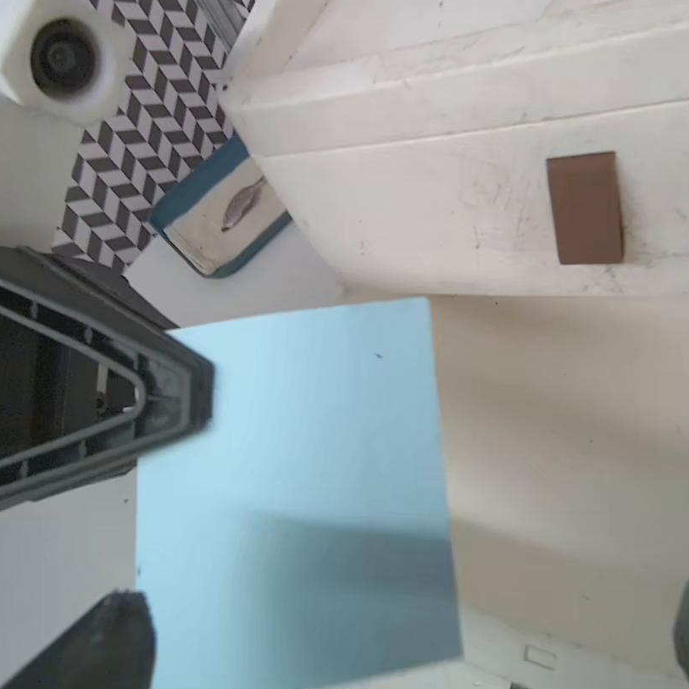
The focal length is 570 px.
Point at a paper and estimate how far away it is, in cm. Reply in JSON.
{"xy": [293, 508], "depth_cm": 12.5}
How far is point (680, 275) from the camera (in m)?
0.187
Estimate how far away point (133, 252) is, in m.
0.717
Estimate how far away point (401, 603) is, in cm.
11.9
